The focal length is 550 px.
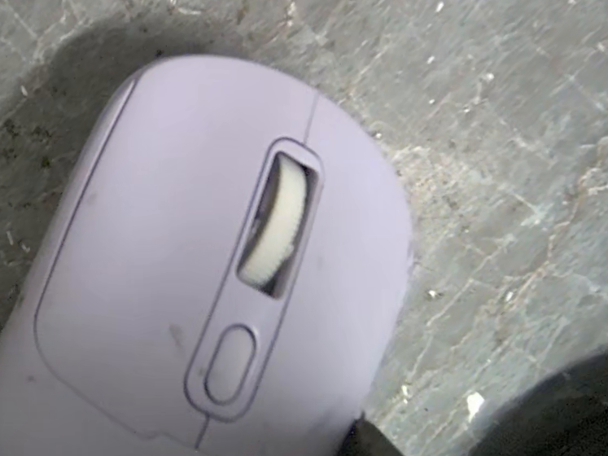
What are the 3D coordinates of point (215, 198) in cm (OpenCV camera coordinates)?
(-1.3, -0.4, 8.2)

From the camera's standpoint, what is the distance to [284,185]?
86 mm

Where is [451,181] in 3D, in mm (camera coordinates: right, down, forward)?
(28, -10, 128)

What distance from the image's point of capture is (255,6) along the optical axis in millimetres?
103

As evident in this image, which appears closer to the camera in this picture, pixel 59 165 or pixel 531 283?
pixel 59 165

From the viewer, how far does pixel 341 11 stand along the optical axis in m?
0.110

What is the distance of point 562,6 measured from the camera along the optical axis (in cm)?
12.7

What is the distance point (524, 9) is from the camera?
0.125 metres

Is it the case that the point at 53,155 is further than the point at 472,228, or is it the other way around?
the point at 472,228

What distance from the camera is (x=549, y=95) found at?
0.132m

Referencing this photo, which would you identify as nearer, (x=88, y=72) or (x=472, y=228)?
(x=88, y=72)

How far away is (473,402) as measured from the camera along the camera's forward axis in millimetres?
144

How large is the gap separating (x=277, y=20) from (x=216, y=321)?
56mm

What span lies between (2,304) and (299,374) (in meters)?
0.058

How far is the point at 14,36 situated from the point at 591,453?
0.140 metres

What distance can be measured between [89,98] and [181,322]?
44 millimetres

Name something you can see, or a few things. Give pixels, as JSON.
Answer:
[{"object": "purple mouse", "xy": [164, 299]}]

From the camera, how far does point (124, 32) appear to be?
0.094 m
